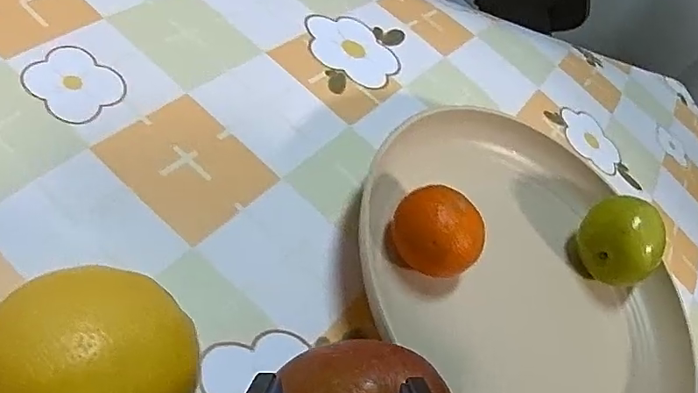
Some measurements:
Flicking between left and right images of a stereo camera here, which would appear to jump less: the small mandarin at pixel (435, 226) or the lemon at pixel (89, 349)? the small mandarin
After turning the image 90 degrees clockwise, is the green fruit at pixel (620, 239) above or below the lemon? below
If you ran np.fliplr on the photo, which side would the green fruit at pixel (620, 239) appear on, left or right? left
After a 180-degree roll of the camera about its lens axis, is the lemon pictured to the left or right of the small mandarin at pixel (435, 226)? right
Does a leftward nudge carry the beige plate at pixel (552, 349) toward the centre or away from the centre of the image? toward the centre
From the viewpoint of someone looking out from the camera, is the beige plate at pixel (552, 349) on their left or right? right
